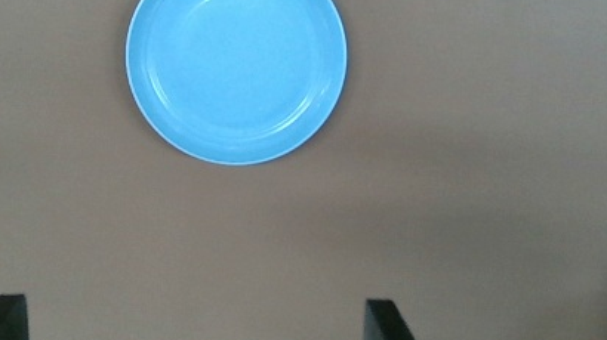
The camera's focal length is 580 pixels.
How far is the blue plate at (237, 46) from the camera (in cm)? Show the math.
True span ~ 19.9 cm
Opposite edges: (126, 54), (345, 54)
Apparent span = 345 - 126 = 219 px
Depth = focal length * true span / apparent span = 580 * 19.9 / 219 = 52.7 cm
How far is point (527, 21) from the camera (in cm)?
52.5
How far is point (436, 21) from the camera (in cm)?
52.6
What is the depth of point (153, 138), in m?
0.553
